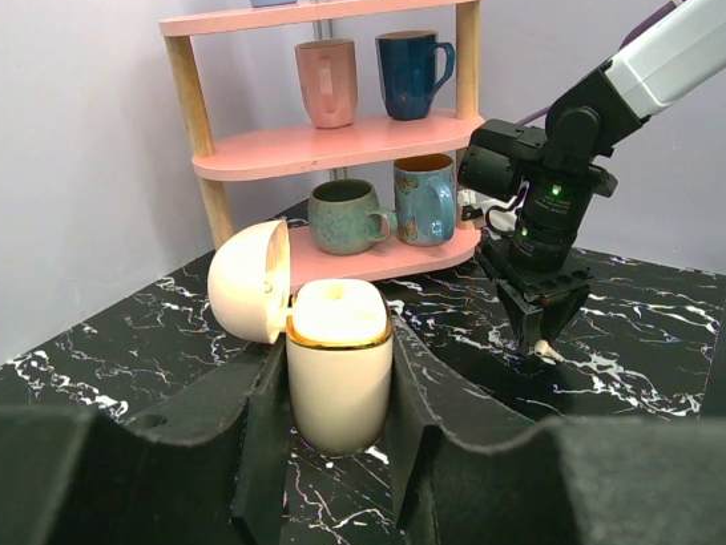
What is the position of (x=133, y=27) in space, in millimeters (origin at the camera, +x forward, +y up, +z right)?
(662, 324, -303)

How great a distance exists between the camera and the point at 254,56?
0.839m

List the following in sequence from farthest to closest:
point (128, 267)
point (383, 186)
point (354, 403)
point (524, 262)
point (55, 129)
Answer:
point (383, 186)
point (128, 267)
point (55, 129)
point (524, 262)
point (354, 403)

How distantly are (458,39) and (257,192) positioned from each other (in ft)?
1.440

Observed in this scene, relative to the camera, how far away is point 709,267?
74.6cm

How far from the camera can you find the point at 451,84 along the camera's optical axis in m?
0.802

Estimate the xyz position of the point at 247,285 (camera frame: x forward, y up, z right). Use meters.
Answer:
(0.099, -0.002, -0.022)

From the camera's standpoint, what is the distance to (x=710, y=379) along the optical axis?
0.527 meters

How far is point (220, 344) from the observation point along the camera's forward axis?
63.6cm

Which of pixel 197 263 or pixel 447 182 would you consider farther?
pixel 197 263

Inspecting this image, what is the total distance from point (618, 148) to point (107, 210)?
72.2 cm

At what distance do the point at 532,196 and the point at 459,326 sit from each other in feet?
0.703

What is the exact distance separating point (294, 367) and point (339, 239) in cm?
62.7

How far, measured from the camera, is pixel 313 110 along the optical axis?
71.9cm

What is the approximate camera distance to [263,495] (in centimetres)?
8.1

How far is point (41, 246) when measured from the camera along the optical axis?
0.640 m

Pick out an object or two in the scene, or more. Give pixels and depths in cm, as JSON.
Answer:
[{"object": "case", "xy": [339, 378], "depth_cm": 10.1}]

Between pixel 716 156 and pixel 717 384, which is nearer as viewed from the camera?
pixel 717 384
